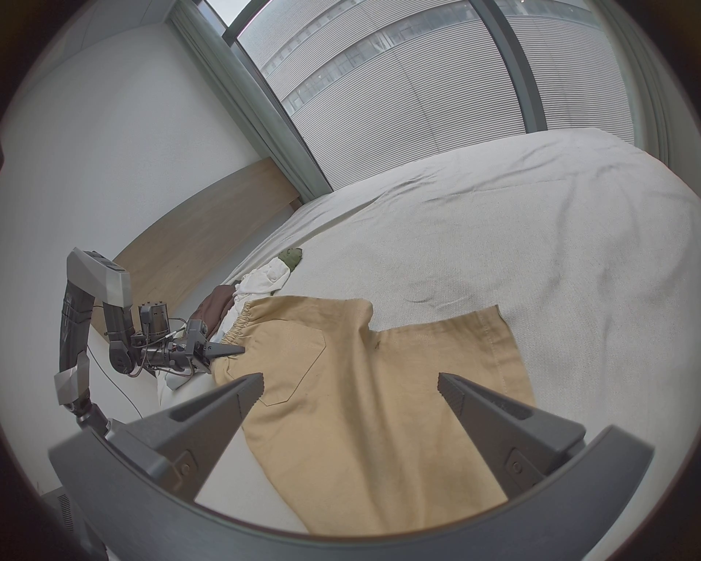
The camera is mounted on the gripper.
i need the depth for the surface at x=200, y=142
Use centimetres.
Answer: Around 84.8 centimetres.
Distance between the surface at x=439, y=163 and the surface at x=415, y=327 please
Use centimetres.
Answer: Looks like 76.9 centimetres.
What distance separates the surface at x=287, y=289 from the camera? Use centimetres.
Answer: About 44.9 centimetres from the camera.
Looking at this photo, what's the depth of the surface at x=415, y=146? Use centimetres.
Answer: Maybe 93.8 centimetres.
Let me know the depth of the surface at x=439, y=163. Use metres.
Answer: Looks like 0.660 metres.
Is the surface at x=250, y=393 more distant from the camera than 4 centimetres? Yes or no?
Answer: yes
